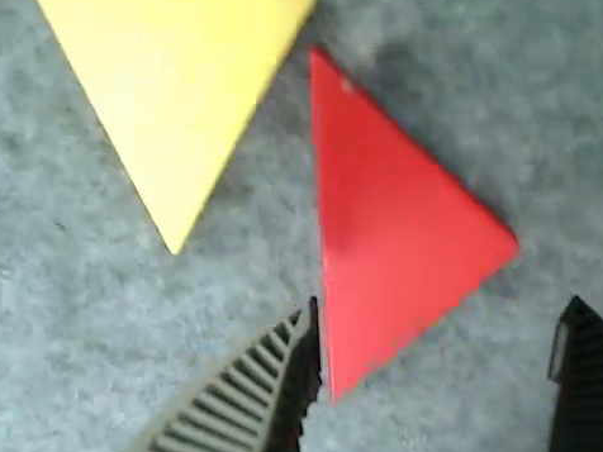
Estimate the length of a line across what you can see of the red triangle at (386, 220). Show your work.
Real size: about 4.2 cm
Edge pixels: (320, 224), (491, 215)
Size in pixels = sqrt((491 - 320)^2 + (224 - 215)^2) = 171 px
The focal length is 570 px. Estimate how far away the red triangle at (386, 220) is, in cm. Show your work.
Distance from the camera = focal length * real size / size in pixels = 570 * 4.2 / 171 = 14.0 cm
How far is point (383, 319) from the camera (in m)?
0.154
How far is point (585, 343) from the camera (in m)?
0.107
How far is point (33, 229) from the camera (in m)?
0.140
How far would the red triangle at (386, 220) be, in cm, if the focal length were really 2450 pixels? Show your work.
Distance from the camera = focal length * real size / size in pixels = 2450 * 4.2 / 171 = 60.2 cm
